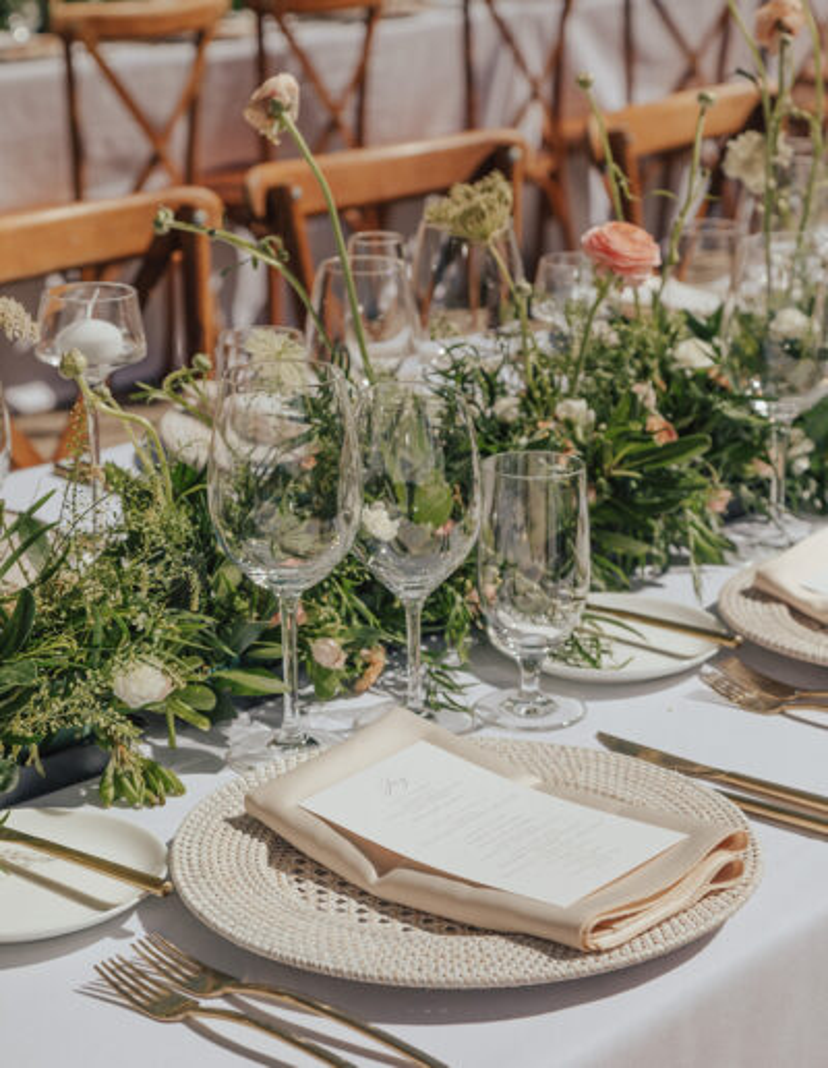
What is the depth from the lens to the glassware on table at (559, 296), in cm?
242.2
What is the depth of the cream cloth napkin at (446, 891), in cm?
140.1
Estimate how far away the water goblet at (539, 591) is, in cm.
161.0
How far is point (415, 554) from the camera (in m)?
1.593
